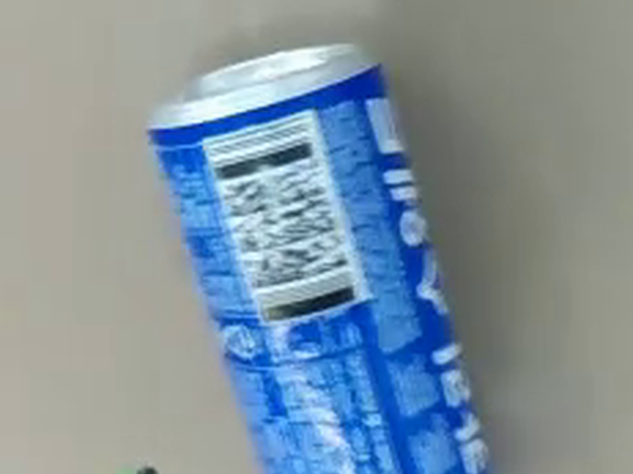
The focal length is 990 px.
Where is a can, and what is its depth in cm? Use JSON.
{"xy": [327, 319], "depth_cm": 20.1}
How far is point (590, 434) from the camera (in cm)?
25.8
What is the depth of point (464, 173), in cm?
24.5
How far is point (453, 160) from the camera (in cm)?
24.4
